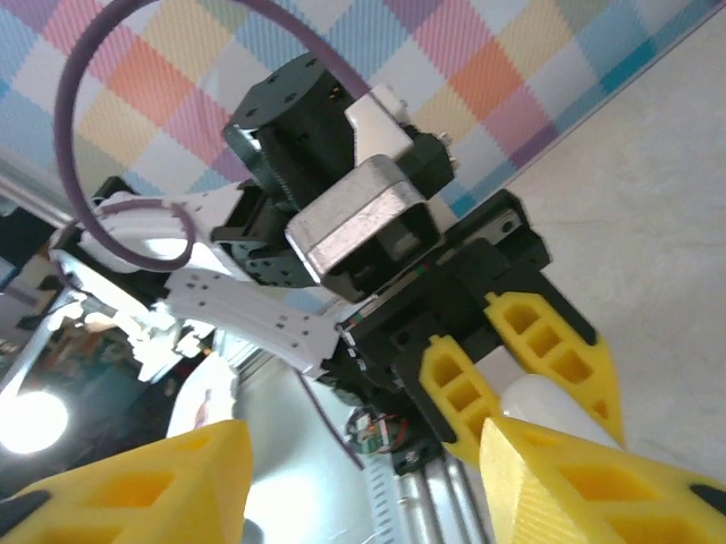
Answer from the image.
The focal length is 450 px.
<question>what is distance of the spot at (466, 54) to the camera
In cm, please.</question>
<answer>65.0</answer>
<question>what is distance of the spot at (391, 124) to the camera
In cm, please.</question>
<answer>14.9</answer>
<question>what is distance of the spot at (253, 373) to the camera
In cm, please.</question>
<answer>95.9</answer>
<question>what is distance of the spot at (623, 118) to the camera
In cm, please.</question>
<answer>59.5</answer>
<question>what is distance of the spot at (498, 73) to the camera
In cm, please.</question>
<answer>67.1</answer>
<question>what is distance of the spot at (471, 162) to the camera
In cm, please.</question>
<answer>75.2</answer>
